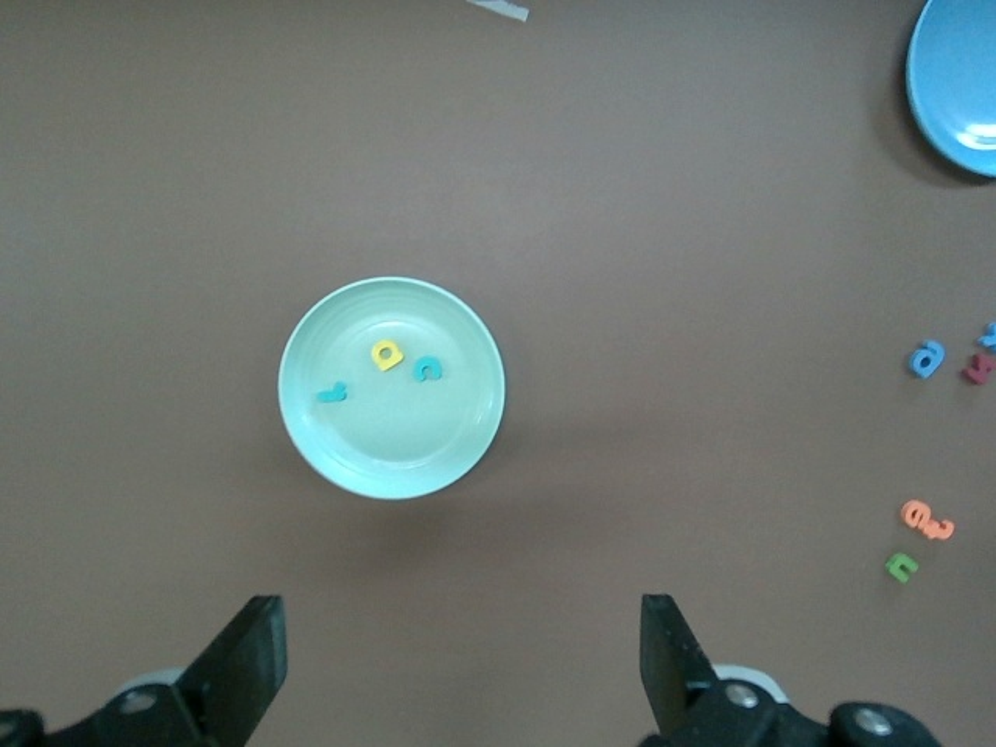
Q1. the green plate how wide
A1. approximately 19.7 centimetres

